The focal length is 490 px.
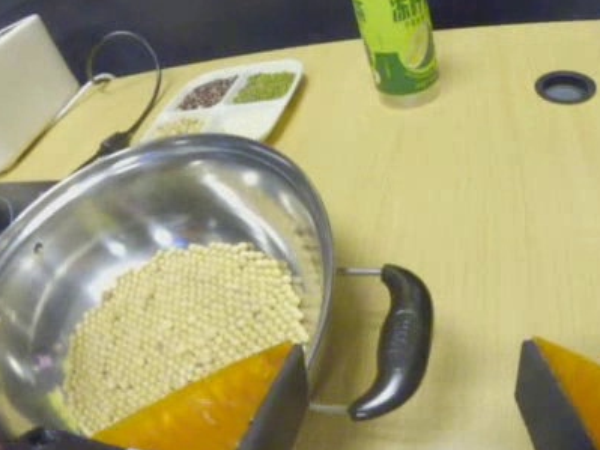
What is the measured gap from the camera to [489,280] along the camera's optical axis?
260 millimetres

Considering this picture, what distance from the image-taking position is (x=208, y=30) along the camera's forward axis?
707mm

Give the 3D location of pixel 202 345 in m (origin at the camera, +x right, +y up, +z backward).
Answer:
(-0.064, -0.086, -0.292)

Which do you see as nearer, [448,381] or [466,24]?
[448,381]

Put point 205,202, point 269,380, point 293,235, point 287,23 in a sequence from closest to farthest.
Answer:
point 269,380, point 293,235, point 205,202, point 287,23

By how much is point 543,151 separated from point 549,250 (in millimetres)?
102

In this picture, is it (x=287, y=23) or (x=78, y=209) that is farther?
(x=287, y=23)

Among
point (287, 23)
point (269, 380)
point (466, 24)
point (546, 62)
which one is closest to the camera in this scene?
point (269, 380)

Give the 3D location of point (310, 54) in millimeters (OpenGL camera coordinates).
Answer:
(7, 227, -542)

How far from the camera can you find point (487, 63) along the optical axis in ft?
1.378

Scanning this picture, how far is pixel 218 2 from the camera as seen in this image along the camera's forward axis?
0.663 metres

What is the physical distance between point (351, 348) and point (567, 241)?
14.7 cm

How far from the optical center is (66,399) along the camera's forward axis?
0.942 feet

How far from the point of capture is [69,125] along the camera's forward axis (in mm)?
622

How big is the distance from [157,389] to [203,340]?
0.157 ft

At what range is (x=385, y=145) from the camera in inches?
14.96

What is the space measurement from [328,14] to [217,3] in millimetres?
179

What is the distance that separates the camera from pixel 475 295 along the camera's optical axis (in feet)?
0.843

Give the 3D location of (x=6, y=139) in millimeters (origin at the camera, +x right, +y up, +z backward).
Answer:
(-416, 113, -570)

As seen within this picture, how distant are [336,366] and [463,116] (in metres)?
0.253

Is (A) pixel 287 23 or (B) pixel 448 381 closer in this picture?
(B) pixel 448 381

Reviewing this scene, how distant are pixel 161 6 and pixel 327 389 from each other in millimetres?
703

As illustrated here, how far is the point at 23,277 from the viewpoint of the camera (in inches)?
12.97
